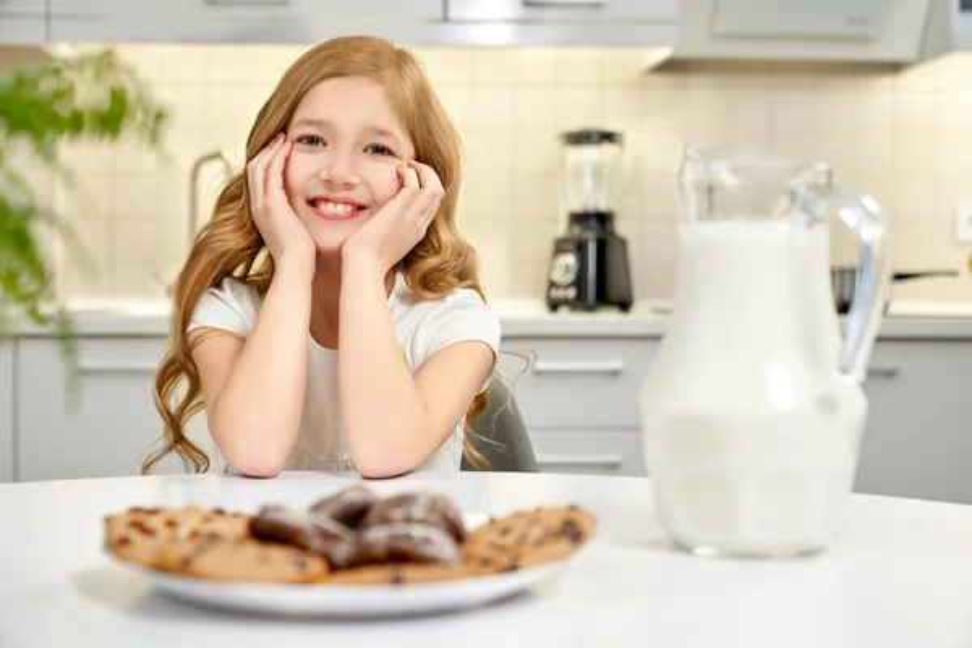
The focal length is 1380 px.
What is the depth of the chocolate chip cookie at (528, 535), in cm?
73.7
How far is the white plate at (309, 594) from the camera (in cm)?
66.8
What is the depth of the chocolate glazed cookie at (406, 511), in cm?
72.0
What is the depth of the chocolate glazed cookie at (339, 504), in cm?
76.1
